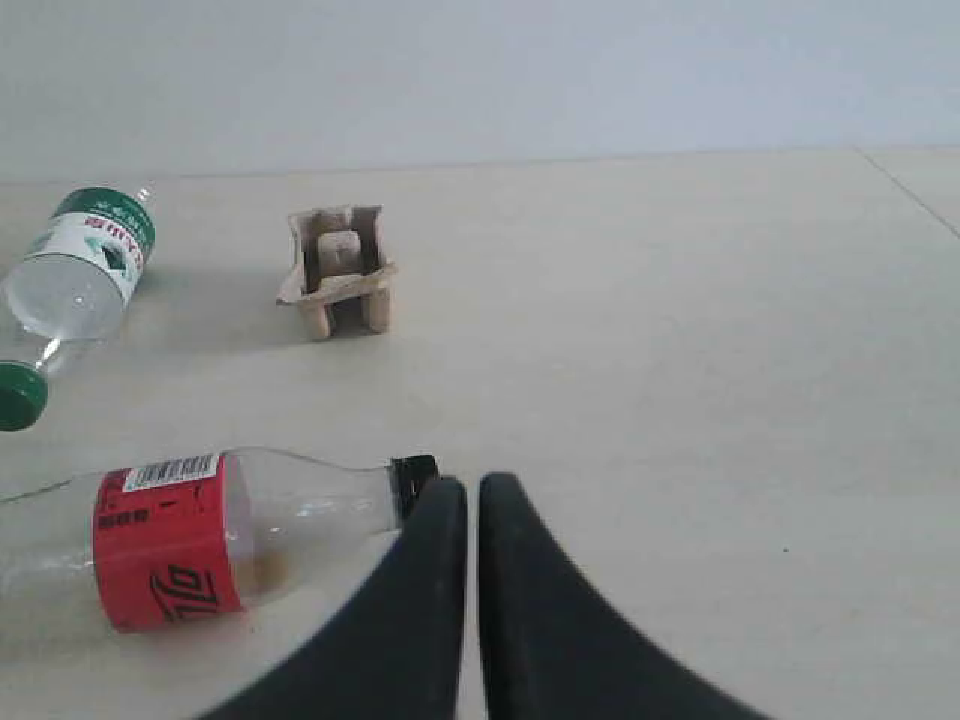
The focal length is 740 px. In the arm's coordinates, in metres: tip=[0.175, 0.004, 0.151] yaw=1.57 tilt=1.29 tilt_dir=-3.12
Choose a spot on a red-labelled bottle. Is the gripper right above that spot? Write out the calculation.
Red-labelled bottle: at (195, 533)
Spot straight below the gripper: below the picture
Gap right in the picture ≈ -0.106 m
Gap up in the picture ≈ 0.097 m
Picture right, in the arm's axes = (cos(yaw), sin(yaw)) = (cos(1.57), sin(1.57)) = (0.001, 1.000)
Picture up, in the arm's axes = (-sin(yaw), cos(yaw)) = (-1.000, 0.001)
Move = gap right * picture right + gap up * picture up = -0.106 * (0.001, 1.000) + 0.097 * (-1.000, 0.001) = (-0.097, -0.106) m
Target = tip + move = (0.175, 0.004) + (-0.097, -0.106) = (0.078, -0.102) m
Distance to move = sqrt((-0.097)^2 + (-0.106)^2) = 0.144 m
Lined up (within 0.02 m)? 0.144 >= 0.02, so no
